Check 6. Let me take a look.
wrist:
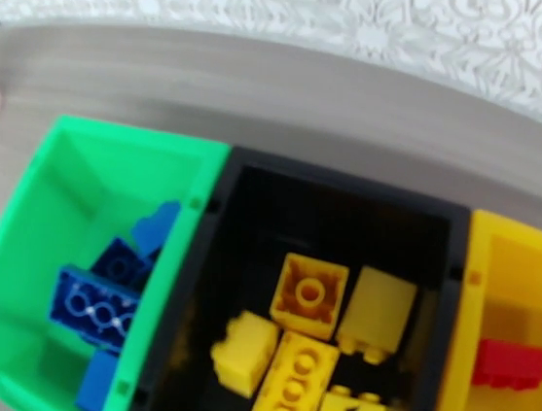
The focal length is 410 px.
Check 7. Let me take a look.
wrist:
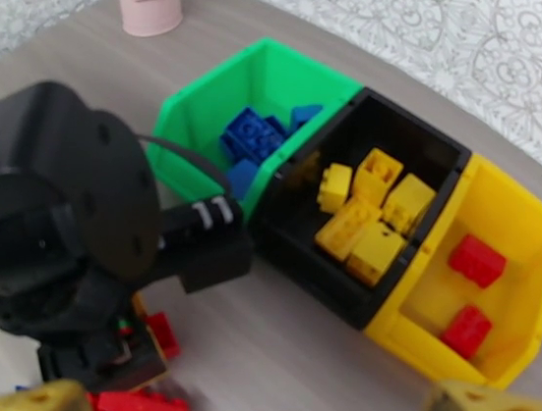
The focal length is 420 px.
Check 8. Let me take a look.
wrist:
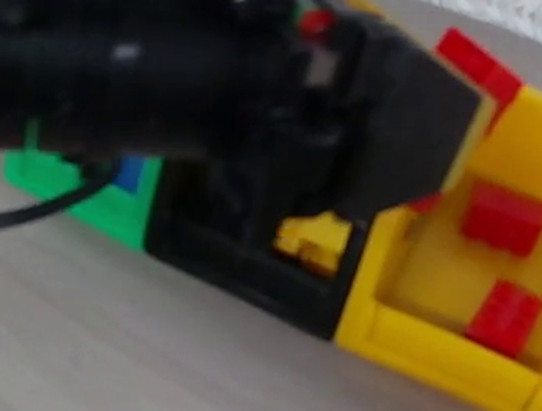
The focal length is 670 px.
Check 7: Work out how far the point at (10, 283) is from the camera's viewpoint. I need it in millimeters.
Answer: About 115 mm.
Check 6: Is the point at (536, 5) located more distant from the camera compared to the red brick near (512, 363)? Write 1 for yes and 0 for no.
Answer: 1
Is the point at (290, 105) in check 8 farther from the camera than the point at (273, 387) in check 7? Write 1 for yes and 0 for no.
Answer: 0
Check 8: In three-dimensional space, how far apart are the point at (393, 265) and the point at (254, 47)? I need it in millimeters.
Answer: About 208 mm.
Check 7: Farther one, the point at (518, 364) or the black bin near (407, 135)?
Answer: The black bin near (407, 135).
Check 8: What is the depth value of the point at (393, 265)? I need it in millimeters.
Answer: About 350 mm.
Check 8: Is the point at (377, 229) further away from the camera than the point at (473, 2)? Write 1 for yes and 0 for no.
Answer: 0
